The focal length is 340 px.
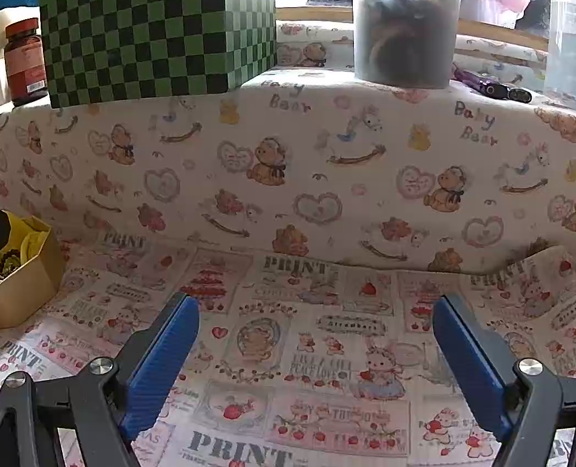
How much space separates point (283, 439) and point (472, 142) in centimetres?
21.7

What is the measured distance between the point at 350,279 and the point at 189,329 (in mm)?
176

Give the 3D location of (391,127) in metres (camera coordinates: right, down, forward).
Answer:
(0.068, -0.070, 0.208)

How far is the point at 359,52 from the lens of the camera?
8.79 inches

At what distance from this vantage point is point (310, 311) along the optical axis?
0.755ft

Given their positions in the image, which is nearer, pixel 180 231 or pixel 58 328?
pixel 58 328

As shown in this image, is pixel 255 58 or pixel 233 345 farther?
pixel 255 58

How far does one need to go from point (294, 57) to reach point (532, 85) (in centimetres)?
24.6

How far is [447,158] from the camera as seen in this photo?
21.1 cm

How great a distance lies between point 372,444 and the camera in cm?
14.5

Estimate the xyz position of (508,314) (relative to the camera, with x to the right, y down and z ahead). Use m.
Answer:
(0.164, 0.065, 0.210)

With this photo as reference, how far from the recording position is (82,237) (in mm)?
312

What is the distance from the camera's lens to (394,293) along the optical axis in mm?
241

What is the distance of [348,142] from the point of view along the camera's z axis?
0.221 m

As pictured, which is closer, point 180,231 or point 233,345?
point 233,345

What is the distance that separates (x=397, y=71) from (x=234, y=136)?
125mm

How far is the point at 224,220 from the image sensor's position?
27.9 centimetres
